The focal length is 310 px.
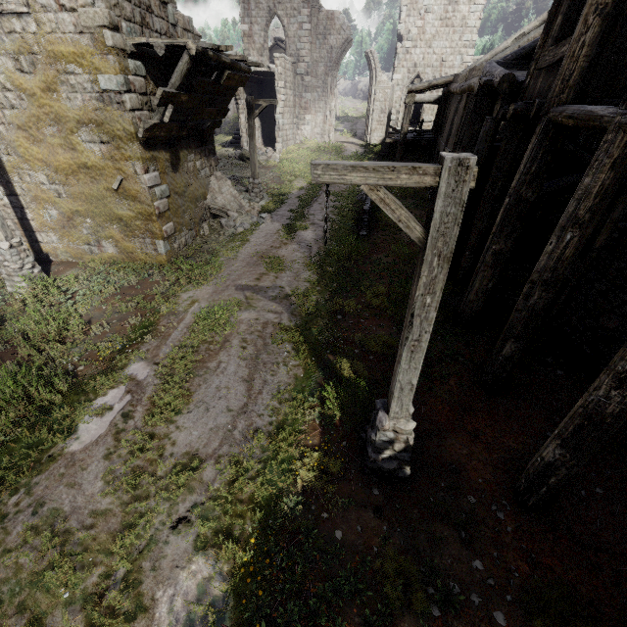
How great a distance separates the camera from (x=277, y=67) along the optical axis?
23297mm

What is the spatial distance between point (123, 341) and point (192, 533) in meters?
5.35

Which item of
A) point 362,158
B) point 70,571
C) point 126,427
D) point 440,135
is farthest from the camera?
point 362,158

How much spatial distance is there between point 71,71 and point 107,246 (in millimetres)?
5075

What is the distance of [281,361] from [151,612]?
14.9 ft

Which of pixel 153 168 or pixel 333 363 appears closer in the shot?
pixel 333 363

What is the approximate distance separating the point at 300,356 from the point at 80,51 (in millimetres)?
9818

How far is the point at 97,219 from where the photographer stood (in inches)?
424

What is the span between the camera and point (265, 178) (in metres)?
20.9

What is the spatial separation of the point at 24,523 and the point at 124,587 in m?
1.93

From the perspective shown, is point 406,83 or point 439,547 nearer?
point 439,547

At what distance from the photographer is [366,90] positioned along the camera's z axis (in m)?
66.3

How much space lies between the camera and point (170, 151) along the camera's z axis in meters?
11.0

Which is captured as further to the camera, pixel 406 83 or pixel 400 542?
pixel 406 83

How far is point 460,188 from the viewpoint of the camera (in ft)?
9.75

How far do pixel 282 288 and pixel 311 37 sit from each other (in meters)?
27.1

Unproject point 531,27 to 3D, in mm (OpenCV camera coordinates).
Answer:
(12689, -16625, 18250)

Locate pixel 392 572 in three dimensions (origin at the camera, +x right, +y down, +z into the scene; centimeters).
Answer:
(103, 339, 410)

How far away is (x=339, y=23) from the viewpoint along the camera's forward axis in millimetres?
25438

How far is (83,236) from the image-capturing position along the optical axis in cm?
1116

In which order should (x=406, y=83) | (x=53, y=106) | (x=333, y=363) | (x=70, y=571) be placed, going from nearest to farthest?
1. (x=70, y=571)
2. (x=333, y=363)
3. (x=53, y=106)
4. (x=406, y=83)

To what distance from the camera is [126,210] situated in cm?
1045

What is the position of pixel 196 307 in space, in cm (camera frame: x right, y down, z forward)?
(-339, -18, 908)
